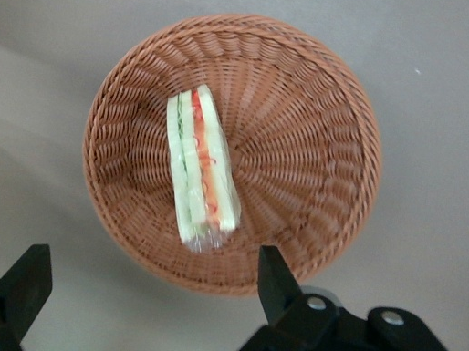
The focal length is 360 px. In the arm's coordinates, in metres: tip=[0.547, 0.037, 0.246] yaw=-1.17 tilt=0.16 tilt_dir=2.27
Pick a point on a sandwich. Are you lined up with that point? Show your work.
Sandwich: at (202, 167)
Where the gripper would land: (195, 159)
Gap right in the image ≈ 0.005 m
Gap up in the image ≈ -0.005 m
Image right, in the arm's axes = (cos(yaw), sin(yaw)) = (cos(-1.17), sin(-1.17)) = (0.390, -0.921)
Image up, in the arm's axes = (-sin(yaw), cos(yaw)) = (0.921, 0.390)
Move = gap right × image right + gap up × image up = 0.005 × (0.390, -0.921) + (-0.005) × (0.921, 0.390) = (-0.003, -0.007) m
Goal = tip + move = (0.547, 0.037) + (-0.003, -0.007) = (0.544, 0.030) m
Length of the move = √((-0.003)² + (-0.007)²) = 0.008 m
Lined up (within 0.02 m)? 0.008 < 0.02, so yes
